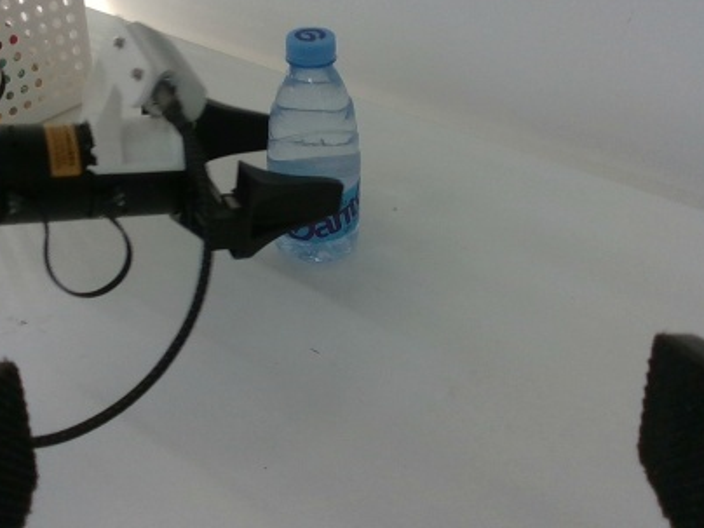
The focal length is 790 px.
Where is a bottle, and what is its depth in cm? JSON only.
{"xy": [314, 129], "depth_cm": 50.6}
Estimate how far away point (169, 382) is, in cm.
47.7
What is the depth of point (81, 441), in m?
0.44
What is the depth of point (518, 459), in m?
0.44
